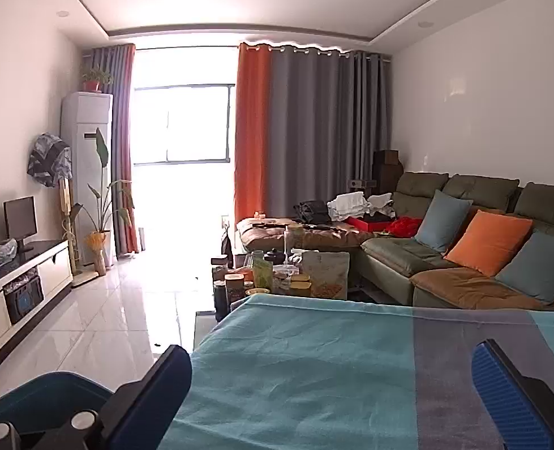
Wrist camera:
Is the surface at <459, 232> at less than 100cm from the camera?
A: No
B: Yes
A: No
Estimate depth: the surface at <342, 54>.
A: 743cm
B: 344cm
B: 344cm
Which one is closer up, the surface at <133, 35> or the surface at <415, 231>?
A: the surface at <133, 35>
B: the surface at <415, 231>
B: the surface at <415, 231>
